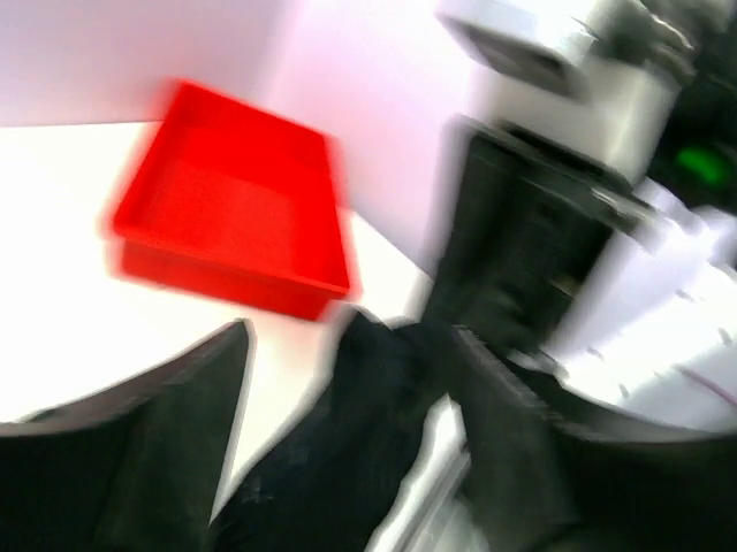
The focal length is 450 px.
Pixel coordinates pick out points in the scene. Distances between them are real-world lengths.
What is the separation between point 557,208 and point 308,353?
44.5cm

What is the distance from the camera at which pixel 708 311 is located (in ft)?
1.394

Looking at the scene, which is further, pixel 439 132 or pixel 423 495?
pixel 439 132

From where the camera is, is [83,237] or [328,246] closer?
[83,237]

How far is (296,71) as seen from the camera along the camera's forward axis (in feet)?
2.879

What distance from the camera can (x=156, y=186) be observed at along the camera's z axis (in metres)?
0.639

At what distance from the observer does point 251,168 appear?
2.613 ft

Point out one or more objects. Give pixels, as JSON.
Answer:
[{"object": "bra", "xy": [346, 449]}]

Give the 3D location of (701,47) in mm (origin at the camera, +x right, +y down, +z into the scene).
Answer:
(128, -89, 171)

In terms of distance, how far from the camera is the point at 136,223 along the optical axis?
1.842 ft

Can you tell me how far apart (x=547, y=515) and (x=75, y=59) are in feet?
2.474

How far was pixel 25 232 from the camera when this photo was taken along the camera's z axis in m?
0.488

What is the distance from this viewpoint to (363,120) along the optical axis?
83.5 centimetres

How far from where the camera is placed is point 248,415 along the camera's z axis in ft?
1.513

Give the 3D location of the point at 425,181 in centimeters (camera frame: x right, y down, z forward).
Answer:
(10.6, -17.6, 81.2)

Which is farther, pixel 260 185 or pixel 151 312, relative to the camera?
pixel 260 185

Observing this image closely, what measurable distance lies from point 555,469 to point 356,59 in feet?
2.786

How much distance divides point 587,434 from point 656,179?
215mm
